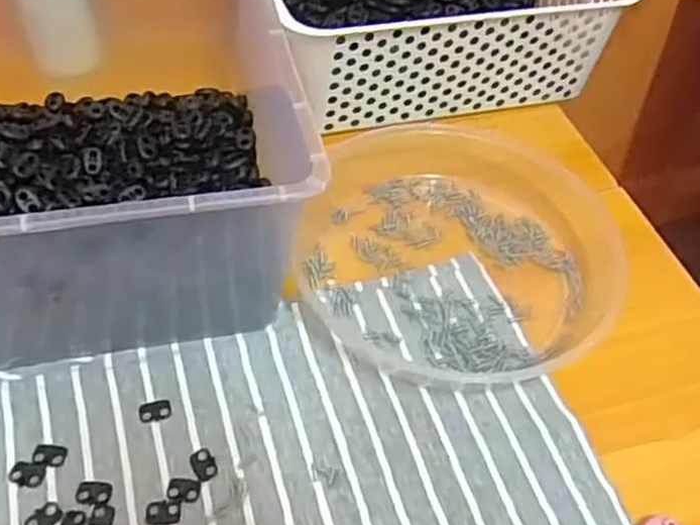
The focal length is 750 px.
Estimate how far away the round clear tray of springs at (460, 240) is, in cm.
54.9
